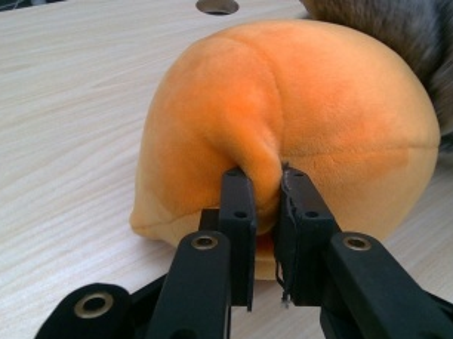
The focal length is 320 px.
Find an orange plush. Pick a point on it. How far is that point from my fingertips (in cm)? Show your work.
Where the fingertips would meet: at (262, 199), depth ≈ 11.4 cm
Orange plush: at (289, 92), depth ≈ 10.2 cm
Forward = object depth - fingertip depth = 10.2 - 11.4 = -1.2 cm
Right of the fingertips ≈ 0.8 cm
Down from the fingertips ≈ -3.5 cm
Distance = √(forward² + right² + down²) = √((-1.2)² + 0.8² + (-3.5)²) = 3.8 cm
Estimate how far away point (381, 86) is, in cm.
12.5
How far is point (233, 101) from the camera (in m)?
0.10
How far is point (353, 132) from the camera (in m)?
0.11
